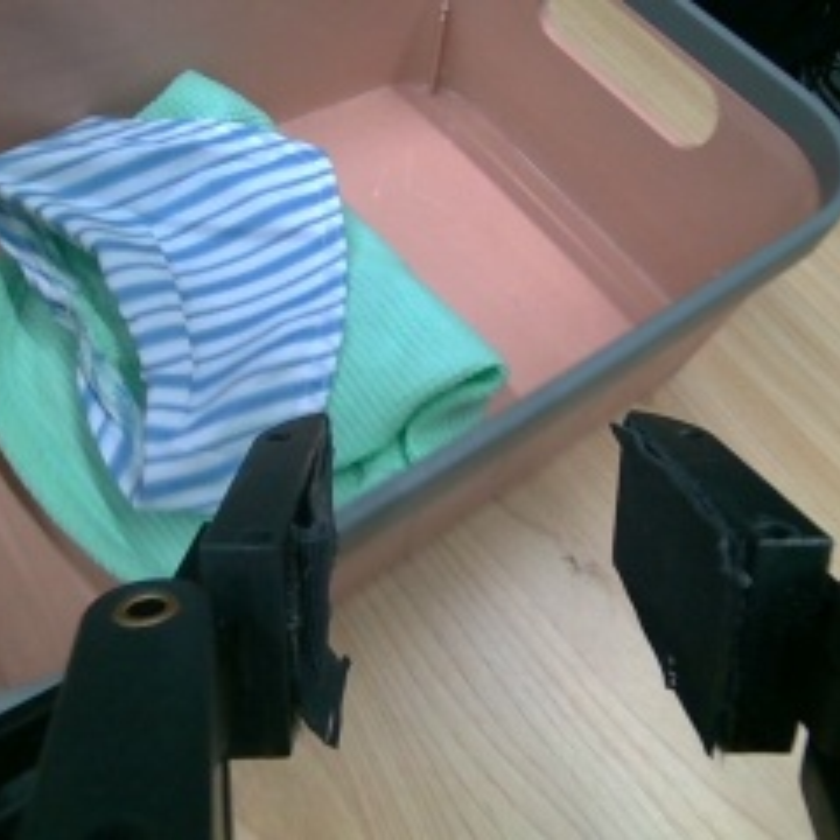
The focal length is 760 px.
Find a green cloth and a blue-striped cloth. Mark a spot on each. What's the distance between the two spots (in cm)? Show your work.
Green cloth: pixel (421, 376), depth ≈ 22.4 cm
Blue-striped cloth: pixel (169, 225), depth ≈ 23.7 cm
Difference across the image ≈ 9.2 cm
Depth difference = 23.7 - 22.4 = 1.3 cm
Straight-line distance = sqrt(difference across the image^2 + depth difference^2) = sqrt(9.2^2 + 1.3^2) = 9.3 cm
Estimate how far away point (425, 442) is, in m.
0.231
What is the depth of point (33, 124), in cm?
24.7
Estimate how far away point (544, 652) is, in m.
0.220
